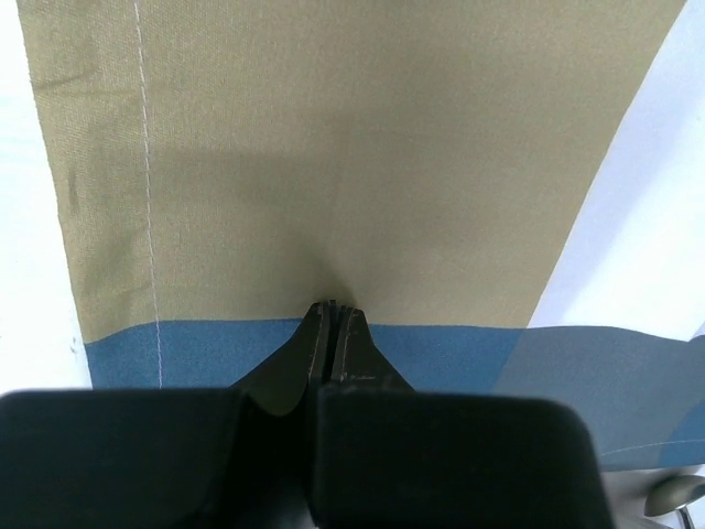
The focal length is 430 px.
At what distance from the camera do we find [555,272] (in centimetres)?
16.0

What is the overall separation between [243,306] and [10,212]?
2.64 inches

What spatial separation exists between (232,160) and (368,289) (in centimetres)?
6.1

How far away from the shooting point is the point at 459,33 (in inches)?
4.23

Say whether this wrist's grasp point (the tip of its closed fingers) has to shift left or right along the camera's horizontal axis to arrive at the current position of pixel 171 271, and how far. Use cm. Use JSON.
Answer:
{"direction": "left", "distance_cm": 4.9}

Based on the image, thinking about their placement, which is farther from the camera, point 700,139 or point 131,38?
point 700,139

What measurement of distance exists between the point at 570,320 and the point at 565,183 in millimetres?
65

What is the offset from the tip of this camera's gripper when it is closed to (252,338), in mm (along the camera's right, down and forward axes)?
(-28, 8, 1)

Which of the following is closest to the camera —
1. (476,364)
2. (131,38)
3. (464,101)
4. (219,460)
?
(219,460)

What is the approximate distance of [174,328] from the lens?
0.141 meters

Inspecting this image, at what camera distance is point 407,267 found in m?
0.145

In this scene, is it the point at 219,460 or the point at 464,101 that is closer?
the point at 219,460

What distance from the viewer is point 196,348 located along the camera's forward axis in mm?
148

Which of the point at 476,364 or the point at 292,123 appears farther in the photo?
the point at 476,364

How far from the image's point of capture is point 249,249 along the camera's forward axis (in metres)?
0.131

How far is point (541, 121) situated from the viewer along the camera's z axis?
125mm

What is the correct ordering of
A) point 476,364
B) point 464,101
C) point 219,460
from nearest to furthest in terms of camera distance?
point 219,460, point 464,101, point 476,364

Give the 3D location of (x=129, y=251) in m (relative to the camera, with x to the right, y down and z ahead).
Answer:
(-0.064, -0.005, 0.124)

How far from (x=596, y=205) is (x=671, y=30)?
0.052 meters

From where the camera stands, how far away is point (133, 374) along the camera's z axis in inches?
5.85

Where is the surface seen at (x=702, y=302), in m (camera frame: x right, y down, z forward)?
(0.152, 0.015, 0.186)

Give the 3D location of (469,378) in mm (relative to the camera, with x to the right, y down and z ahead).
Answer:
(50, 47, 185)

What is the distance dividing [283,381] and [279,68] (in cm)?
7.4

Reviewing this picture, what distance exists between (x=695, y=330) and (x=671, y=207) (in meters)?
0.080

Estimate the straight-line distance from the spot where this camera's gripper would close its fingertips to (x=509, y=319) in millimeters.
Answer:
70

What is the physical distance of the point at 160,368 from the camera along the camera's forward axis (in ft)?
0.491

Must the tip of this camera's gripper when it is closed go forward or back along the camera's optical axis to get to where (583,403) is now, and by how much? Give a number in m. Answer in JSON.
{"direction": "forward", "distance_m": 0.065}
